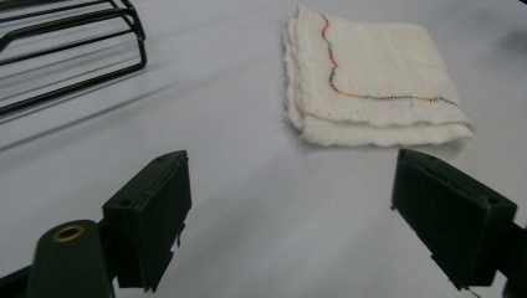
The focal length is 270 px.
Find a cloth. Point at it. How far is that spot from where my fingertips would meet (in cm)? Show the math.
Where the fingertips would meet: at (288, 164), depth ~ 11.2 cm
Cloth: at (372, 93), depth ~ 20.4 cm
Forward = object depth - fingertip depth = 20.4 - 11.2 = 9.2 cm
Right of the fingertips ~ 7.3 cm
Down from the fingertips ~ -4.8 cm
Distance = sqrt(forward**2 + right**2 + down**2) = sqrt(9.2**2 + 7.3**2 + (-4.8)**2) = 12.7 cm
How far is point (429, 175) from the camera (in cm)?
7.8
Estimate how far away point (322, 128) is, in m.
0.184
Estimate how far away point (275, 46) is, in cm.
24.1
